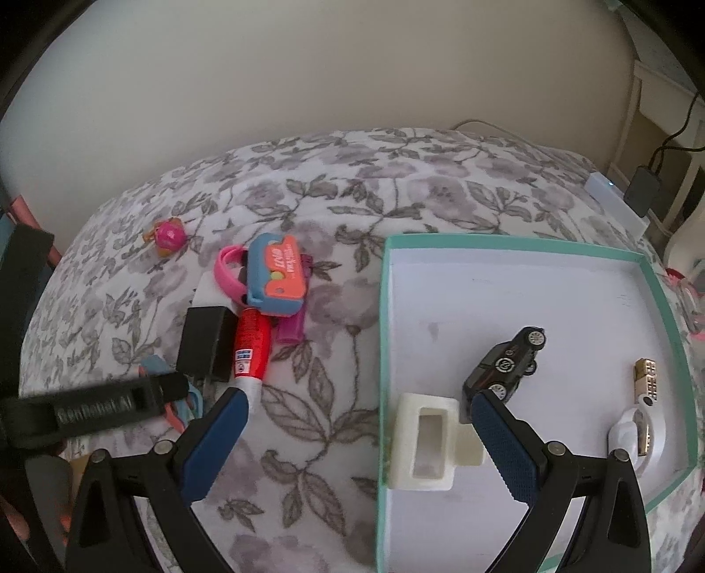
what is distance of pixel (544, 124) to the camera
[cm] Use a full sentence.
The distance from the camera to pixel (544, 124) is 32.3 cm.
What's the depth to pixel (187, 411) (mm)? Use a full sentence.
The depth of pixel (187, 411) is 149 mm.
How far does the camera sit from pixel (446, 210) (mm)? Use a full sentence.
The distance between the lens and pixel (446, 210) is 250 mm.
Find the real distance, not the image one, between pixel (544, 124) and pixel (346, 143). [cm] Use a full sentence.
The actual distance between pixel (544, 124) and pixel (346, 143) is close to 37.8 cm.
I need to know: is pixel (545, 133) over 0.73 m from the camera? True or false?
false
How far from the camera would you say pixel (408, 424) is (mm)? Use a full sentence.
In camera coordinates, pixel (408, 424) has a depth of 125 mm.
